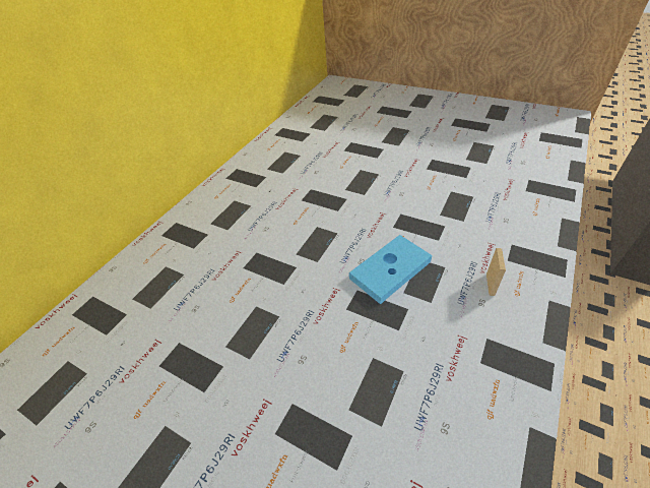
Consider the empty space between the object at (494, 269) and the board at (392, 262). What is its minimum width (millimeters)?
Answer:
93
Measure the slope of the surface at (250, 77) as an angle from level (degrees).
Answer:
90
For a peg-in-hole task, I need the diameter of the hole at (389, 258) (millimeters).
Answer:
25
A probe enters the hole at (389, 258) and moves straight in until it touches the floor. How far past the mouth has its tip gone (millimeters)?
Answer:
11
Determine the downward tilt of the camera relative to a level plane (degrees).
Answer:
46
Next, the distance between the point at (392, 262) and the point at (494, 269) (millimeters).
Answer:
165
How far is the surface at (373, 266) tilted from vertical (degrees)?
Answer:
90
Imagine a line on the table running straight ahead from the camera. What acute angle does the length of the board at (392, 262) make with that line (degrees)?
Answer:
53
